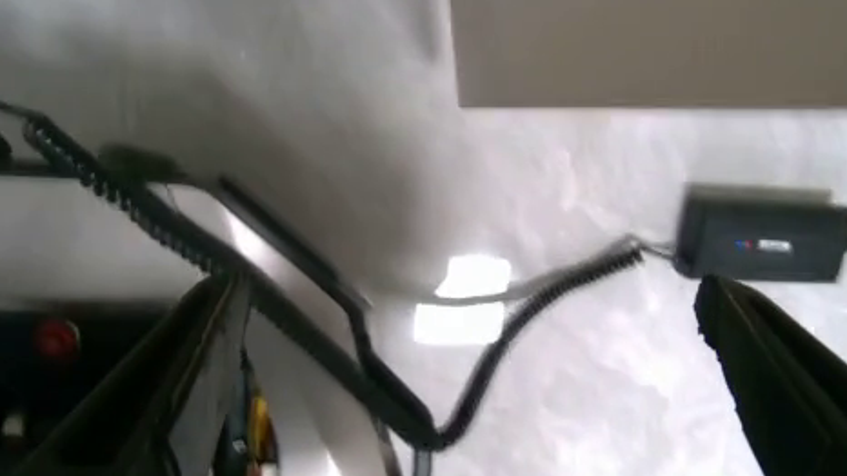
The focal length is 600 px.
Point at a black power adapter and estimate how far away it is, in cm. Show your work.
Position in the image: (760, 233)
Opposite edges: (761, 281), (767, 188)
Apparent span = sqrt((767 - 761)^2 + (281 - 188)^2) = 93 px
True span ≈ 11.6 cm
Depth = focal length * true span / apparent span = 600 * 11.6 / 93 = 74.8 cm
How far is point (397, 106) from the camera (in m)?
0.658
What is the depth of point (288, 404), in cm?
47.7
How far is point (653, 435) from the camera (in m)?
0.841
